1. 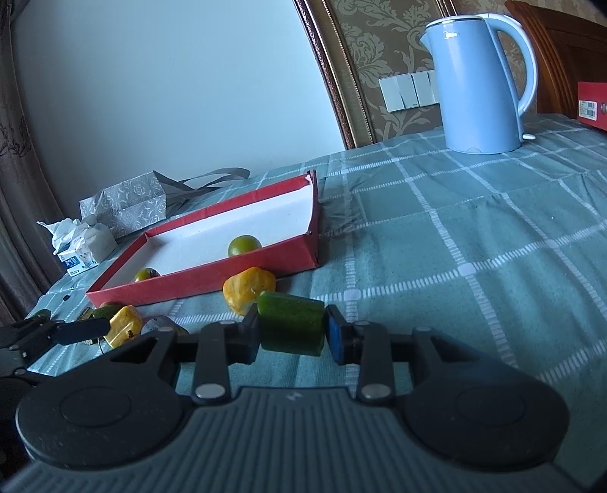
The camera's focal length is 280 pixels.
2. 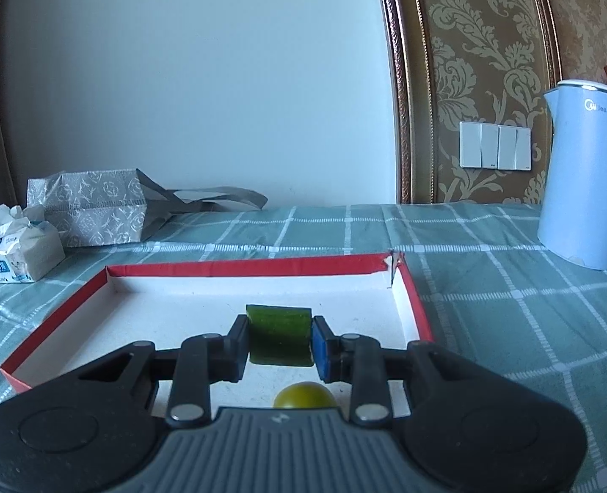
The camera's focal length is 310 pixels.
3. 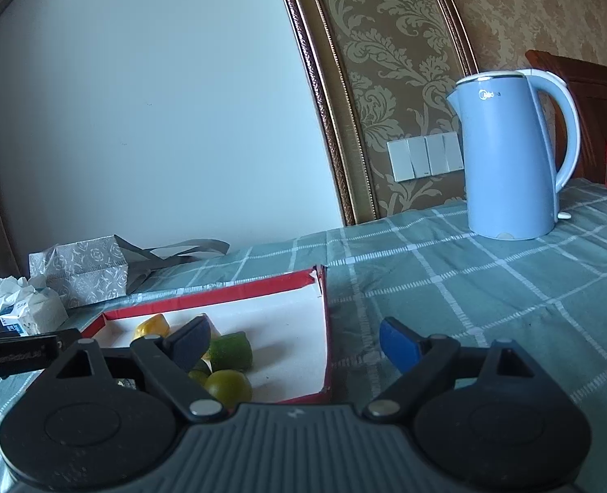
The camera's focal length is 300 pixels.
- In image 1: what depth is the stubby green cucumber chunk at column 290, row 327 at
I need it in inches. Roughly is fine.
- 5 in
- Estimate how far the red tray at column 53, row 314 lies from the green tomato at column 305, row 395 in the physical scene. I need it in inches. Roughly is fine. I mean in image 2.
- 10 in
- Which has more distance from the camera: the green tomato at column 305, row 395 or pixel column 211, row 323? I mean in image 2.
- pixel column 211, row 323
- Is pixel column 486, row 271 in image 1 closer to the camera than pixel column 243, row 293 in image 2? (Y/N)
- Y
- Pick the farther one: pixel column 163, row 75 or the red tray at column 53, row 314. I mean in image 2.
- pixel column 163, row 75
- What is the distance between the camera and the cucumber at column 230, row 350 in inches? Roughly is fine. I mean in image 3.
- 9 in
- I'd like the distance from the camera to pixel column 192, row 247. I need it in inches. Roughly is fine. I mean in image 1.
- 15 in
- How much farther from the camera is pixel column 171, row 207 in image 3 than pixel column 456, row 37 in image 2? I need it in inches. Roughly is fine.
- 12 in
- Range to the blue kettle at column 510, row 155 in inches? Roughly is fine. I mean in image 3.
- 13 in
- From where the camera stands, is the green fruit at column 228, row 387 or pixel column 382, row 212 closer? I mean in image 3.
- the green fruit at column 228, row 387
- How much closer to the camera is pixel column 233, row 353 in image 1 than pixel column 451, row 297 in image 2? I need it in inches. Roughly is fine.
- 7 in
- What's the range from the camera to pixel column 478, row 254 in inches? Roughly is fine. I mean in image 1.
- 7 in
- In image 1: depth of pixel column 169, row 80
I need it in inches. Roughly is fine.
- 28 in
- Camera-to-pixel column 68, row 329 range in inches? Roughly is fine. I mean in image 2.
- 9 in
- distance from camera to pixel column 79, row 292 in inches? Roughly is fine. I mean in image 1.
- 16 in
